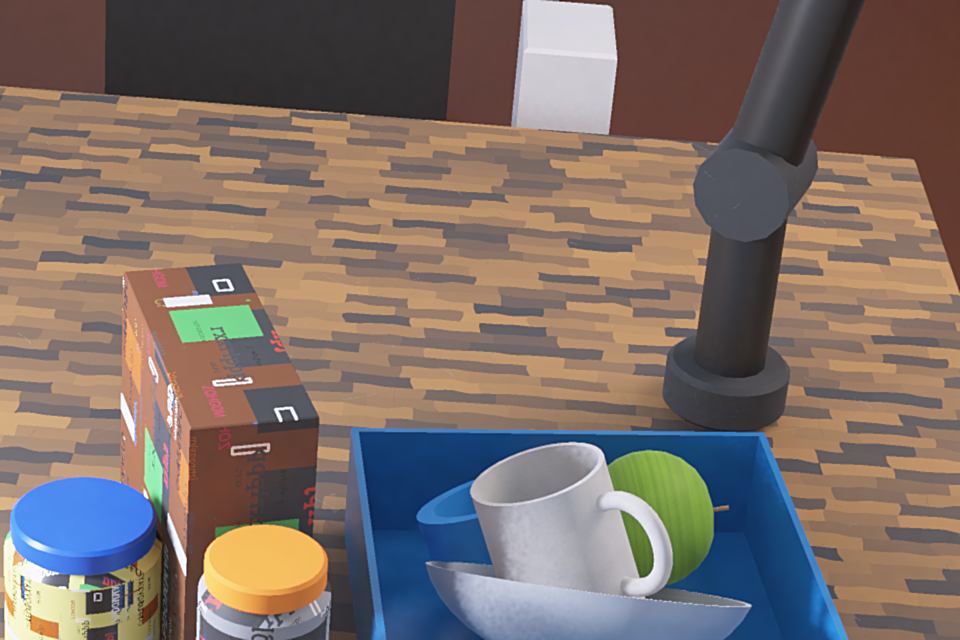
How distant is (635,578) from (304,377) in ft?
1.378

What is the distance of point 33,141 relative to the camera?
2027 millimetres

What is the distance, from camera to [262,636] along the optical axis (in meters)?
1.238

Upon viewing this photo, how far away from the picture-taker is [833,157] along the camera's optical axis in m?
2.130

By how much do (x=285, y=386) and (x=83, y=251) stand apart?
1.962 ft

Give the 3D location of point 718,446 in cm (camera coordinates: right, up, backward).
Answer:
(14.9, -7.9, -155.7)

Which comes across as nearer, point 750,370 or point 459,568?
point 459,568

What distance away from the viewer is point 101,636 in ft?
4.310

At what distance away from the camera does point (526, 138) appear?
6.930 feet

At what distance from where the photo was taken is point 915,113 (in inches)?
161.11

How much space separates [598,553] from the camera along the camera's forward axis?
136.3 cm

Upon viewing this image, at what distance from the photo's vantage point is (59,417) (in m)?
1.652

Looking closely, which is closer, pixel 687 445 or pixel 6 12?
pixel 687 445

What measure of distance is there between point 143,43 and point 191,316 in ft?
6.606

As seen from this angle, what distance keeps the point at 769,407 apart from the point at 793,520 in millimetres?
238

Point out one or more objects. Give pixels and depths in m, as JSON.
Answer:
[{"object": "box", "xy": [210, 421], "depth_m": 1.268}]

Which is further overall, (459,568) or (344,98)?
(344,98)

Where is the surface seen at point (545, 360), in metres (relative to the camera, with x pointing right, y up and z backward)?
(0.047, -0.029, -1.774)
